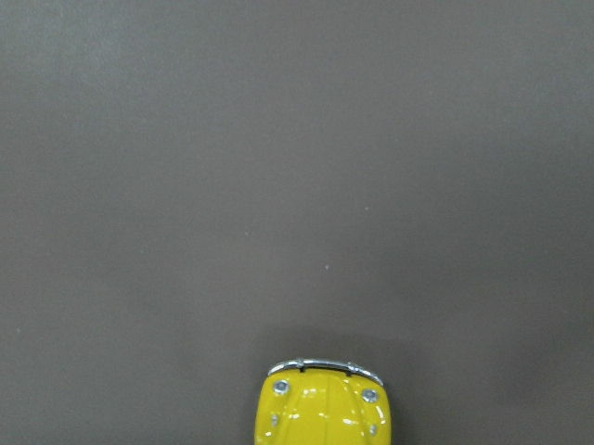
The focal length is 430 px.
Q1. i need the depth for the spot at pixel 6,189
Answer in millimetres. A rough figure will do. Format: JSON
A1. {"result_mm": 182}

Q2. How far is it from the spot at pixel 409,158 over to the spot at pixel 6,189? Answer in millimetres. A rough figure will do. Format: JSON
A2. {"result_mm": 170}

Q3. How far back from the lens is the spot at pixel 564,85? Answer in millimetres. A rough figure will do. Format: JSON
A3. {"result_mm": 178}

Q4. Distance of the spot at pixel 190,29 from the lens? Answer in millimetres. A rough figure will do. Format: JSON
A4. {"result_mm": 184}

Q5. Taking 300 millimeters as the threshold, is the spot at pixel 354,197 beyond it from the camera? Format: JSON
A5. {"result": false}

